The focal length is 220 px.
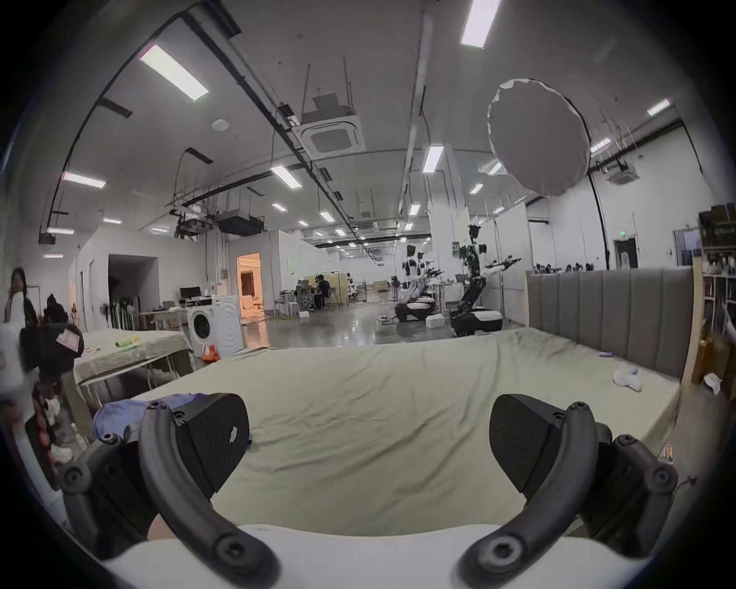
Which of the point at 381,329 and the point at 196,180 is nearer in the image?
the point at 381,329

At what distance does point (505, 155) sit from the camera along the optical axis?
1224 millimetres

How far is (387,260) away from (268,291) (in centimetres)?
476.8

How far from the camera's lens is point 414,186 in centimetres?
745.9

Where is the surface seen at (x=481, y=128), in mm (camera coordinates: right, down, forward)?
(3449, -5051, 4763)

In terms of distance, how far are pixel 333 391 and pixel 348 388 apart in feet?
0.185

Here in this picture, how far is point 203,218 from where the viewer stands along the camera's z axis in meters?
6.013

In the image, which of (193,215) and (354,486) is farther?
(193,215)

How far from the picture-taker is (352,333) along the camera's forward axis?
3853mm

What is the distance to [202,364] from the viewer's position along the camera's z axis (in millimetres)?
2210

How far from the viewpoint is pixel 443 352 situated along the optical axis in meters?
1.037

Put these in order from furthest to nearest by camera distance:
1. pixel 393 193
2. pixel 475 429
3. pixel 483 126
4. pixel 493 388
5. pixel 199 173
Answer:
pixel 393 193
pixel 199 173
pixel 483 126
pixel 493 388
pixel 475 429

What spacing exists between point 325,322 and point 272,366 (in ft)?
14.393

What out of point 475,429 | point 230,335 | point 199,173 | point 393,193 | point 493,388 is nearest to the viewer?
point 475,429

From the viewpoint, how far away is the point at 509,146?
44.68 inches

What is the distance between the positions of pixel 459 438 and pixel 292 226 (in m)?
9.507

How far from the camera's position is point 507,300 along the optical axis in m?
3.227

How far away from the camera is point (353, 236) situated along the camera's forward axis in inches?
347.32

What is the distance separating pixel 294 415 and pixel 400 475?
0.366 m

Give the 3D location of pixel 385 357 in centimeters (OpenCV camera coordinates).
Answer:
(8.8, 31.2, 106.9)

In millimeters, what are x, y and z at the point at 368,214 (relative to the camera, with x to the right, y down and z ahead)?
(42, -3438, 8968)

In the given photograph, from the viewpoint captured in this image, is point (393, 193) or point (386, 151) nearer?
point (386, 151)

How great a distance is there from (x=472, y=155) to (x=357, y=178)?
4.563 meters
